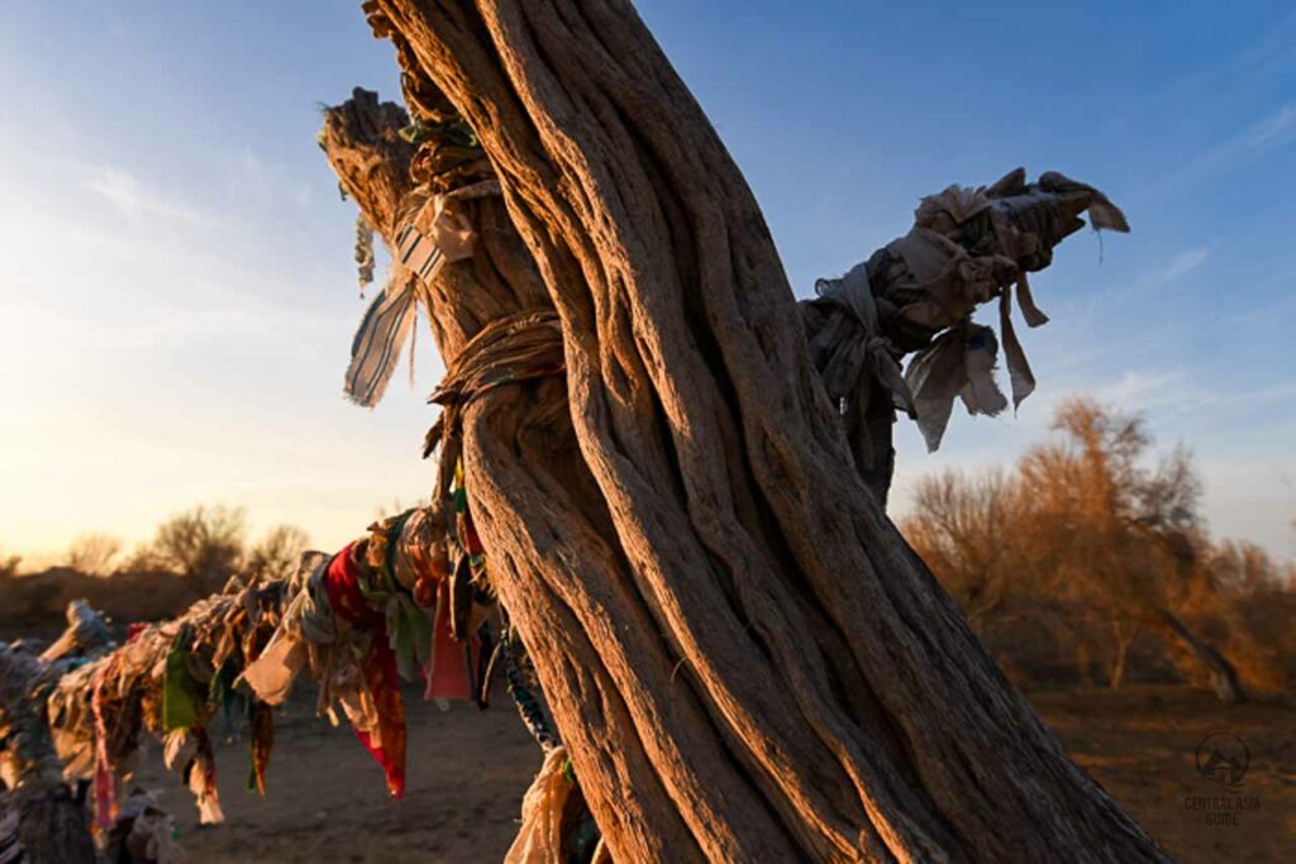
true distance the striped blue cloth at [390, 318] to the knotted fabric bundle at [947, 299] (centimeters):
81.8
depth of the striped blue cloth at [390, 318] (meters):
1.568
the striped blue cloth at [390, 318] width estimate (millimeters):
76
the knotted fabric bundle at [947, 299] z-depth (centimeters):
142.1
